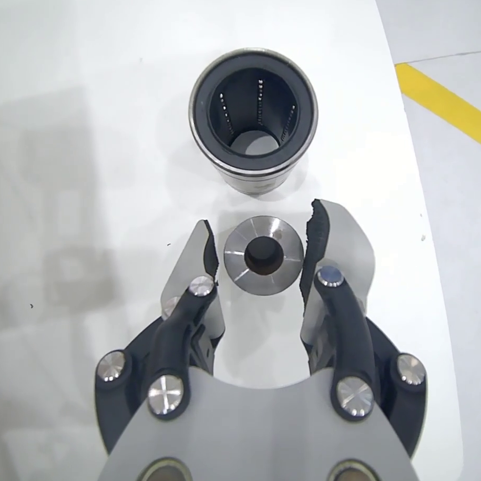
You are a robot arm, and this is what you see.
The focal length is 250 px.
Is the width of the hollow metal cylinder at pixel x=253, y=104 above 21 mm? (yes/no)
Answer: Yes.
